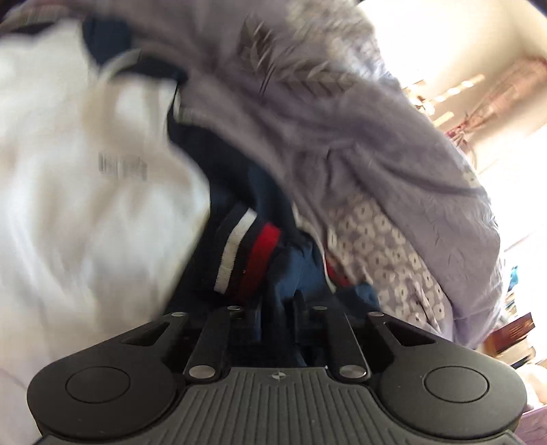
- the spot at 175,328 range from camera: 75 millimeters
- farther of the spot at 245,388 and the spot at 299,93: the spot at 299,93
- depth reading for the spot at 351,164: 306 millimeters
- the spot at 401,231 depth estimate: 269 millimeters
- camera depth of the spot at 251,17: 243 millimeters
